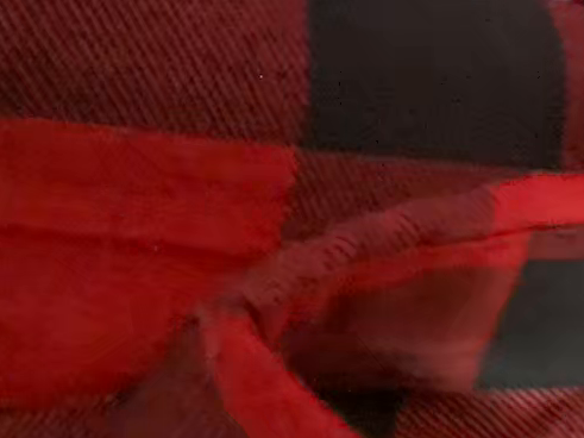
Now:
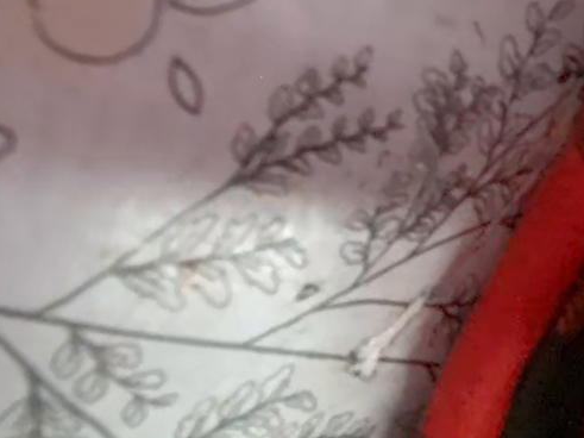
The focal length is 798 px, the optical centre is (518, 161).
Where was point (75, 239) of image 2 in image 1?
out of view
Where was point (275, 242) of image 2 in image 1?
out of view
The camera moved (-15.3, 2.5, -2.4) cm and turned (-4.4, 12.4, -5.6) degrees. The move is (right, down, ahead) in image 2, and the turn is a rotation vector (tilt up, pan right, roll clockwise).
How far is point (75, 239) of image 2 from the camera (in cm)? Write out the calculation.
Match in image 1: out of view, so can't triangulate
Depth ≈ 6.7 cm
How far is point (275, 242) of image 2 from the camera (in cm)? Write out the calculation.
Match in image 1: out of view, so can't triangulate
Depth ≈ 7.9 cm
